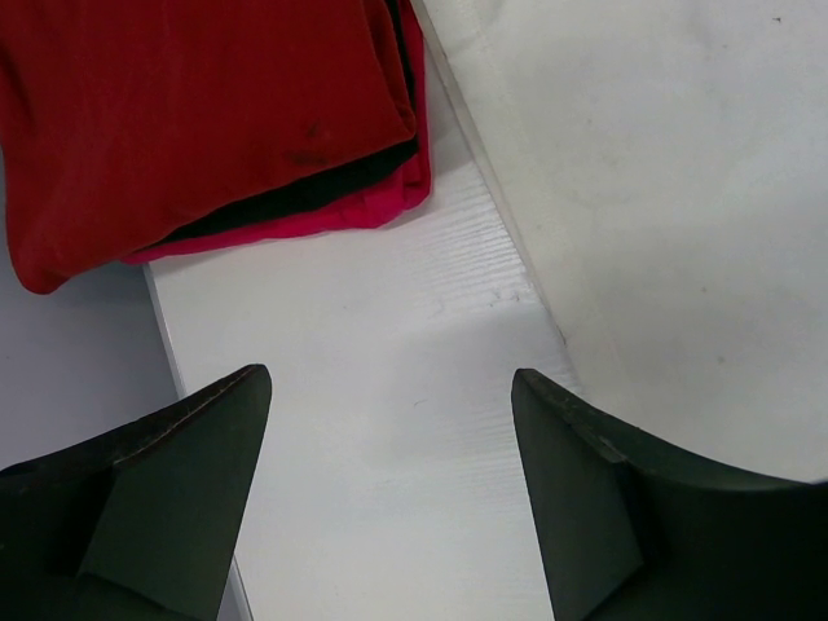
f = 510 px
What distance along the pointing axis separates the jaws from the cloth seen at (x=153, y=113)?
Roughly 12.5 cm

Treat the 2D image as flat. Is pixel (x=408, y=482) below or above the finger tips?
Below

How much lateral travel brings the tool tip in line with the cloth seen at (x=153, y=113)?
10.7 cm to the left

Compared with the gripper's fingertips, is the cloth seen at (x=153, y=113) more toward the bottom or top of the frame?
Top

